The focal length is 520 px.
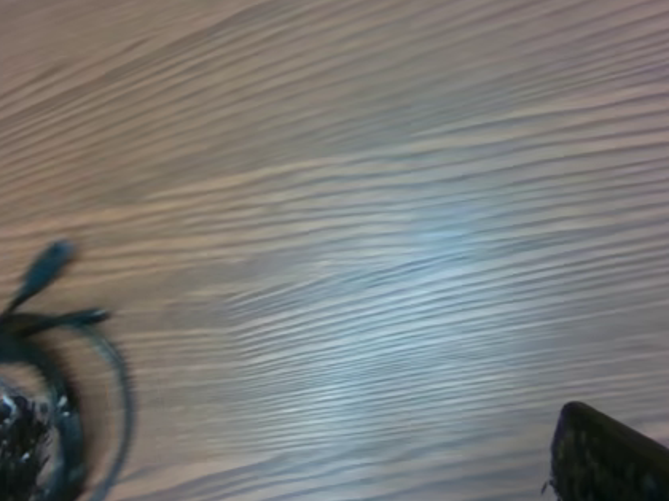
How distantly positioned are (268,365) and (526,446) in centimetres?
13.6

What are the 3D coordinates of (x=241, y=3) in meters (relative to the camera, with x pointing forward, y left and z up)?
(0.345, 0.064, 0.169)

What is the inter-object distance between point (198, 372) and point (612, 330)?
0.218 m

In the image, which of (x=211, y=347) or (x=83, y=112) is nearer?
(x=211, y=347)

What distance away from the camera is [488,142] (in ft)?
0.947

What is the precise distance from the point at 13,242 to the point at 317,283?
0.218 m

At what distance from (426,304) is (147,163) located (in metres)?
0.200

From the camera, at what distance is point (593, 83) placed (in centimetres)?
28.4

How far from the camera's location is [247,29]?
339mm

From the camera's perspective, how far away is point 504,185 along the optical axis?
0.924ft

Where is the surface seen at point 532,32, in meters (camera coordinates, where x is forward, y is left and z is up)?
(0.297, -0.113, 0.125)

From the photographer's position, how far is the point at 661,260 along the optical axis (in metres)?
0.259

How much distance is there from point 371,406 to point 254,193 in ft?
0.460

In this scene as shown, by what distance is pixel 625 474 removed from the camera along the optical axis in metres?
0.079

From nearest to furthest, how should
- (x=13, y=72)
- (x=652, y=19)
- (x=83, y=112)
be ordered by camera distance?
(x=652, y=19), (x=83, y=112), (x=13, y=72)

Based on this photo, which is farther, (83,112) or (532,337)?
(83,112)

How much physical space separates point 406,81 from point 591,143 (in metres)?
0.106

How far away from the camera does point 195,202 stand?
31.9cm

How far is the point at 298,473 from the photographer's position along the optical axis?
0.272 meters

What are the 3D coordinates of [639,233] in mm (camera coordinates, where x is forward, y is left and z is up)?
(263, -151, 9)

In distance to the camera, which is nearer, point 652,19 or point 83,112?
point 652,19

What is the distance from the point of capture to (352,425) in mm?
271

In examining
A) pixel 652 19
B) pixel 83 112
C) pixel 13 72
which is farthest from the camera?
pixel 13 72
